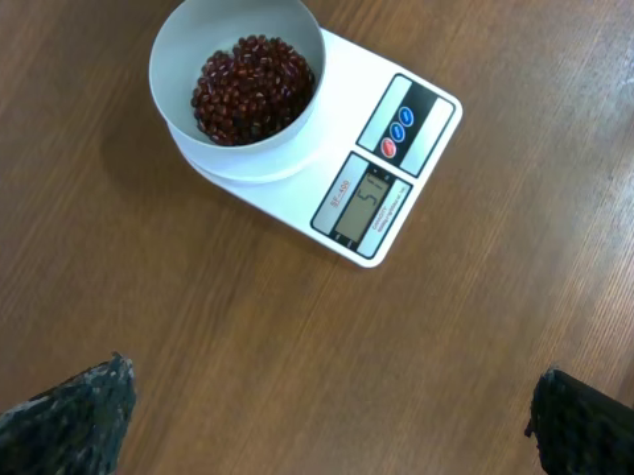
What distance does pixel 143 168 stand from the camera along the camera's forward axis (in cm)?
38.0

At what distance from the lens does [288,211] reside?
1.092 feet

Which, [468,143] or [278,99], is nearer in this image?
[278,99]

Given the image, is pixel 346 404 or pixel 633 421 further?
pixel 346 404

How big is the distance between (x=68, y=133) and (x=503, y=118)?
0.380 metres

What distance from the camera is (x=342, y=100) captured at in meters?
0.338

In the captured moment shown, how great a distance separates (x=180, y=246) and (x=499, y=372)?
0.275 metres

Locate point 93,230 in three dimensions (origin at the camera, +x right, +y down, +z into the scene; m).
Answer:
(-0.192, -0.006, 0.378)

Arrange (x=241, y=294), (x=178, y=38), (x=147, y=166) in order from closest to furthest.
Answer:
(x=178, y=38) → (x=241, y=294) → (x=147, y=166)

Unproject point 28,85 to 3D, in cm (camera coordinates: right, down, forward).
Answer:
(-26.5, -14.1, 40.7)

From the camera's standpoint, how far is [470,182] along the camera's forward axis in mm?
341

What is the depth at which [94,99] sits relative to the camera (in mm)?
396

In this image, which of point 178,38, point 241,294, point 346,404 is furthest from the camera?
point 241,294

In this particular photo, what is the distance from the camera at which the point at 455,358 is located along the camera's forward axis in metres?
0.325

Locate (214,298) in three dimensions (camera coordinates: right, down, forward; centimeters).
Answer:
(-8.3, 5.0, 35.6)

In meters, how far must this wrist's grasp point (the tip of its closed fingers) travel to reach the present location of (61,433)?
0.052

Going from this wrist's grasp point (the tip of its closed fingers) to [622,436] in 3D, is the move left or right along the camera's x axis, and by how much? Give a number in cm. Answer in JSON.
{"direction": "right", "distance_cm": 4.5}

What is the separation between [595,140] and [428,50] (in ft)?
0.509

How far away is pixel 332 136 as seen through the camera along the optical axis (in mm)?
335

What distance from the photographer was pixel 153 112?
1.268ft

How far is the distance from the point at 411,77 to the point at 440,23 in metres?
0.069

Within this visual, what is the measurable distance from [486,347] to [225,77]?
0.287 m

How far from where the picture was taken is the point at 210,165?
0.323 meters

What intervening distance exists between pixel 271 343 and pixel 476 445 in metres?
0.174

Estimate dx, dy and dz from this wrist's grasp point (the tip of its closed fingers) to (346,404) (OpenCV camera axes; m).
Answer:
(0.019, 0.095, 0.235)

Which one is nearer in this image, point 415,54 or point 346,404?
point 346,404

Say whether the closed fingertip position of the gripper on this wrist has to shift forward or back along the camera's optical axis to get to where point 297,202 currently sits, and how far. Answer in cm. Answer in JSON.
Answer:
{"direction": "forward", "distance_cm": 23.8}
